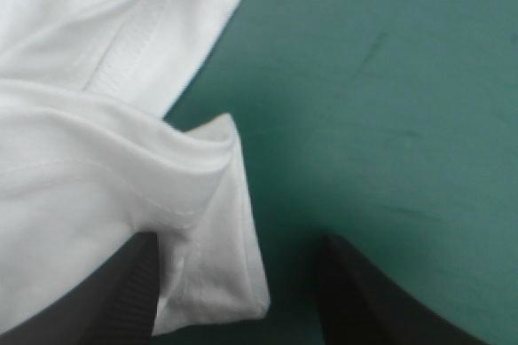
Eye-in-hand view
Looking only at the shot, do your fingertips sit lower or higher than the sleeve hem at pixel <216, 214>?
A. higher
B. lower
B
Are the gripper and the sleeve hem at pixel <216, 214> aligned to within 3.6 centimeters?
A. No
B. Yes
B
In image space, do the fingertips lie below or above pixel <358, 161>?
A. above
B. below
B
